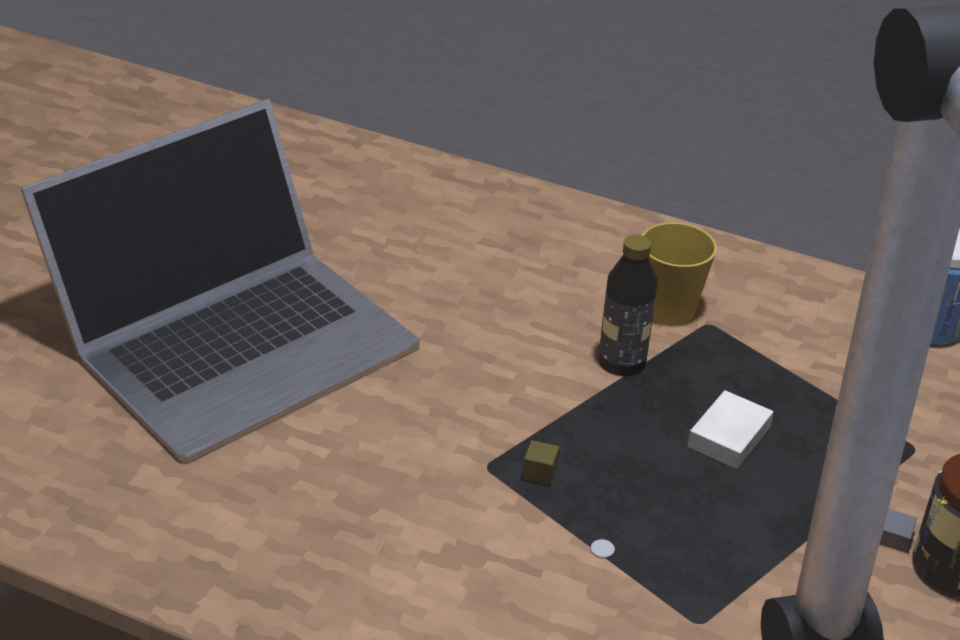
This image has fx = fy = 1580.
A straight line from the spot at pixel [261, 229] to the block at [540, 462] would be 0.49 m long.
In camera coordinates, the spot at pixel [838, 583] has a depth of 1.31 m.
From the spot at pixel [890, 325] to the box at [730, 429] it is 0.55 m.
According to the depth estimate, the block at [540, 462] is 1.64 m from the camera.
